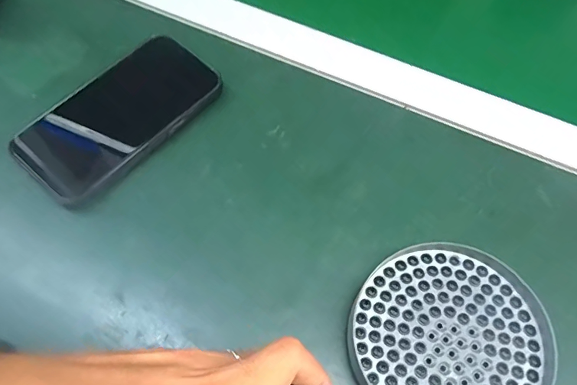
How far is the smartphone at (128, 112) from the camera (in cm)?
31.3
